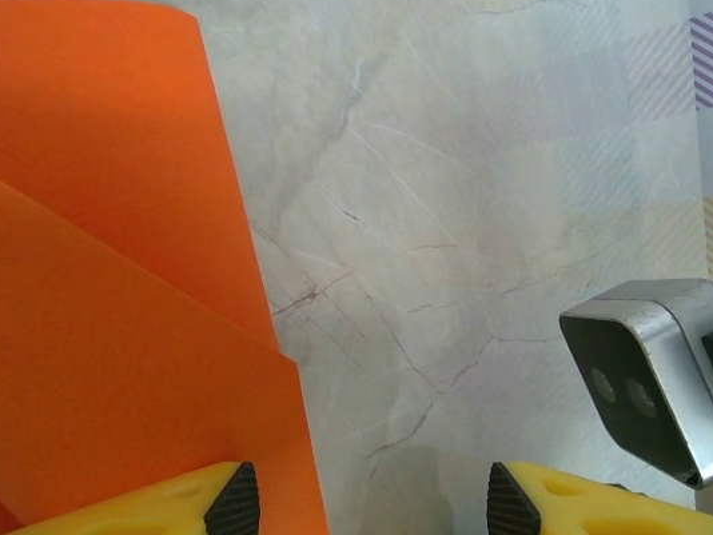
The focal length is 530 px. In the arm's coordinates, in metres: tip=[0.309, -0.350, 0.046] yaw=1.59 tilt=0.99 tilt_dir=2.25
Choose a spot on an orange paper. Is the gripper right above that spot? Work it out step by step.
Orange paper: at (118, 366)
Where the gripper would land: (294, 471)
Error right in the image ~ -0.037 m
Error up in the image ~ 0.023 m
Image right, in the arm's axes = (cos(yaw), sin(yaw)) = (cos(1.59), sin(1.59)) = (-0.019, 1.000)
Image up, in the arm's axes = (-sin(yaw), cos(yaw)) = (-1.000, -0.019)
Move = error right * image right + error up * image up = -0.037 * (-0.019, 1.000) + 0.023 * (-1.000, -0.019) = (-0.022, -0.037) m
Goal = tip + move = (0.309, -0.350) + (-0.022, -0.037) = (0.287, -0.387) m
Length of the move = sqrt((-0.022)**2 + (-0.037)**2) = 0.043 m
Lined up (within 0.02 m)? 0.043 >= 0.02, so no
